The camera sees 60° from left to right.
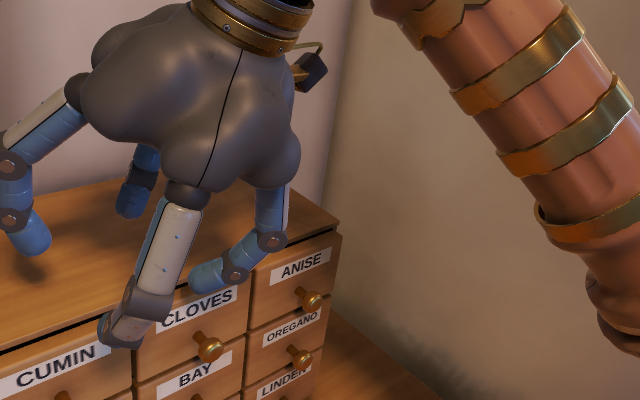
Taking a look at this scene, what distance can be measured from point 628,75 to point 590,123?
33.4 cm

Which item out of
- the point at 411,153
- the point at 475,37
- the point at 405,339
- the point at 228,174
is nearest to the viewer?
the point at 475,37

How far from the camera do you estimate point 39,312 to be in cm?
40.9

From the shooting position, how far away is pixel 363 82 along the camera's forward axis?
30.12 inches

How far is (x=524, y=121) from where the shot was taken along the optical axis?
25.1 centimetres

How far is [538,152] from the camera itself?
25.4cm

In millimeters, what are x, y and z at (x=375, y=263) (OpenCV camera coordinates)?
(83, 95, 834)

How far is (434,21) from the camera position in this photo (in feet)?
0.794

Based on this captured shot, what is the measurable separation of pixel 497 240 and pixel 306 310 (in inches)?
10.43

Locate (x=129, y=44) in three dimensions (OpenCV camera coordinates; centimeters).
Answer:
(-9.2, -7.5, 27.0)

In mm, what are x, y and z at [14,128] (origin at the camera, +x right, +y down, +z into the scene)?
(-167, -39, 306)

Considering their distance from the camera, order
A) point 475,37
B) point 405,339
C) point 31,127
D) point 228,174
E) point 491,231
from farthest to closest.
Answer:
1. point 405,339
2. point 491,231
3. point 31,127
4. point 228,174
5. point 475,37

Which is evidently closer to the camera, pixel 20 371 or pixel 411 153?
pixel 20 371

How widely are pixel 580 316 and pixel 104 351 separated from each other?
48.6 cm

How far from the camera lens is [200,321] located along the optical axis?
18.92 inches

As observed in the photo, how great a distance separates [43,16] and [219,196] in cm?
23.3

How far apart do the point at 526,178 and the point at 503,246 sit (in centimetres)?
41.1

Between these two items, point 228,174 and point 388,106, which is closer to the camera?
point 228,174

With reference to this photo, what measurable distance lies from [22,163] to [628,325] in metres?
0.333

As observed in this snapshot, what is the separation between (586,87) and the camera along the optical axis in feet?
0.803

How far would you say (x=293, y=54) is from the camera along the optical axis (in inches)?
28.27

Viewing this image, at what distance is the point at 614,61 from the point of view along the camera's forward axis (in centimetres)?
52.5

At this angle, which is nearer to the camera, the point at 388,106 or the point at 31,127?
the point at 31,127
